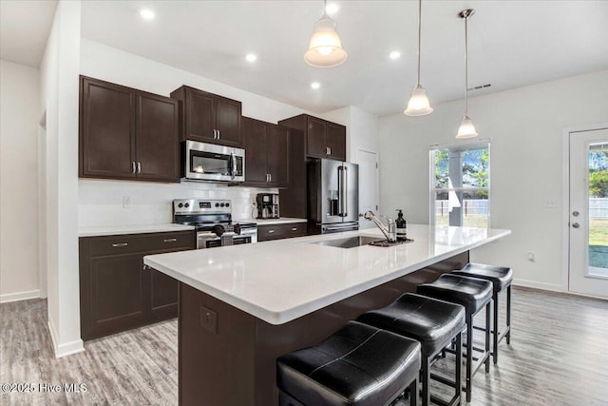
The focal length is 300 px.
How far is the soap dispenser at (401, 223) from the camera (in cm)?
220.8
